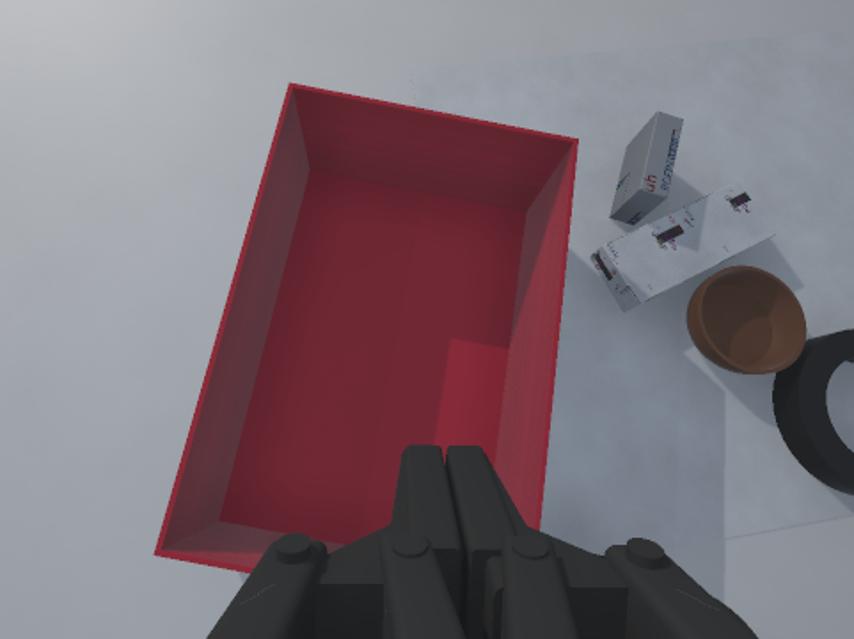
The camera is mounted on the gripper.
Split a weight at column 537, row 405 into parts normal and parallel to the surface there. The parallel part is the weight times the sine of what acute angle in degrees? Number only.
90
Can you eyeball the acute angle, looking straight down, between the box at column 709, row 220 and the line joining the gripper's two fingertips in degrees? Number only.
27
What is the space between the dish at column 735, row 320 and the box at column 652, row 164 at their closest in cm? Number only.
6.2
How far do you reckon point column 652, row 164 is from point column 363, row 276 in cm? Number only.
21.9
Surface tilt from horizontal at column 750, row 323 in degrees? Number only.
0
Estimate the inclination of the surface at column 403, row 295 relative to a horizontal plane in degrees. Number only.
0
